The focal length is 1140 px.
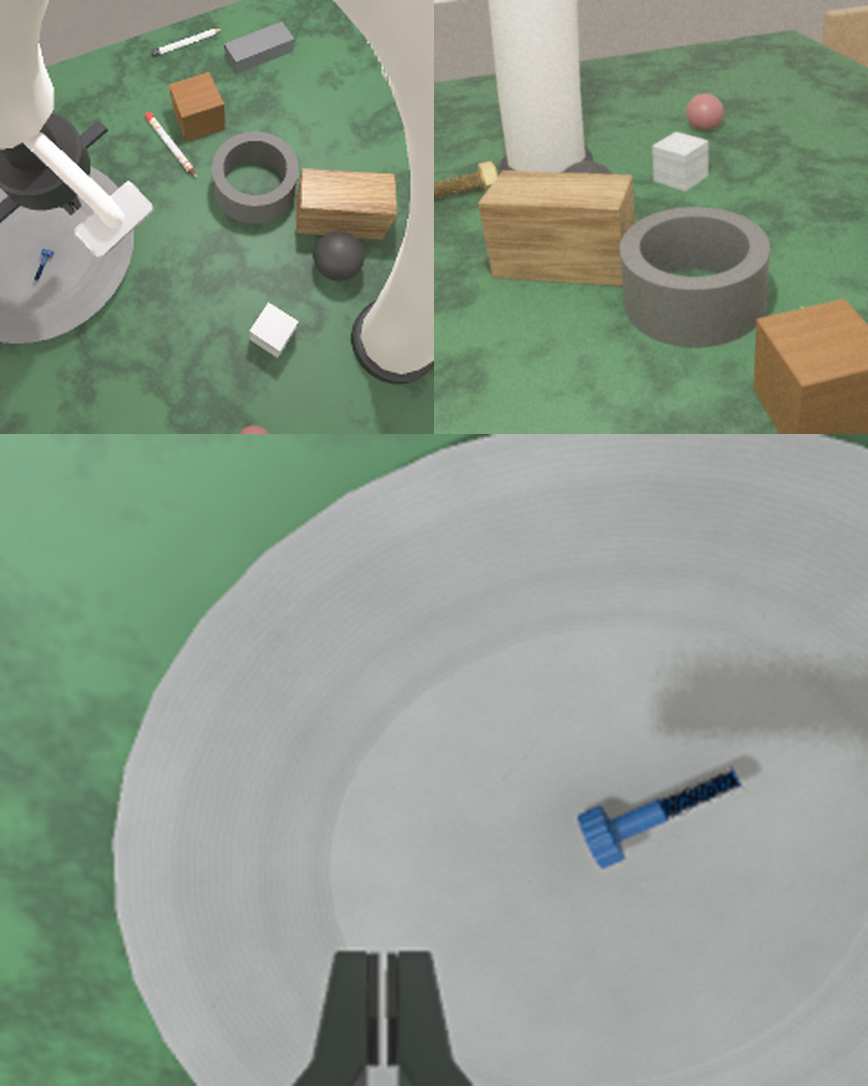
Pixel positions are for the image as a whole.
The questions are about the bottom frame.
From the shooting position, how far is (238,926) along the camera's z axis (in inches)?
11.39

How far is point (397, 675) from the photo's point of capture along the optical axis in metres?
0.26

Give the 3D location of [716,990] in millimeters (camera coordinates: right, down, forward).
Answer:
(75, 61, 309)

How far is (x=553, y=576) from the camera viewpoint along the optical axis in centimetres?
24.7

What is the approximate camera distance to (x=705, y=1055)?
1.049ft

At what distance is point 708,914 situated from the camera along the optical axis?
0.30 m

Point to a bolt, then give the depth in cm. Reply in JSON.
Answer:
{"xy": [646, 817], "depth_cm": 27.1}

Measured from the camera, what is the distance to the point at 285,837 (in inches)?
11.07

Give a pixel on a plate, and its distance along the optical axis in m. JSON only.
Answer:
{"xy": [623, 682], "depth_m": 0.265}

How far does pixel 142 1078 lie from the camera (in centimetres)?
33.0

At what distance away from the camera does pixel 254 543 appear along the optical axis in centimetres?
25.3
